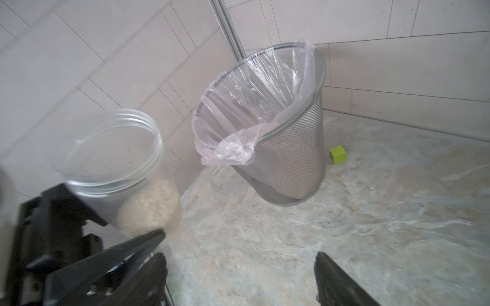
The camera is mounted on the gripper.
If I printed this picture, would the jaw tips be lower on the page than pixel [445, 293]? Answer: No.
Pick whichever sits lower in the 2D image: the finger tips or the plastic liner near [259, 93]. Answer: The finger tips are lower in the 2D image.
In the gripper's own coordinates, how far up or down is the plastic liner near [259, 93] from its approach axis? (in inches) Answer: Shift 1.5 inches up.
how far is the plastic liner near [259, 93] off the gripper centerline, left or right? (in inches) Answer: 2.0 inches right or so.
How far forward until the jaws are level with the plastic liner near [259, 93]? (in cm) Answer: 39.1 centimetres more.
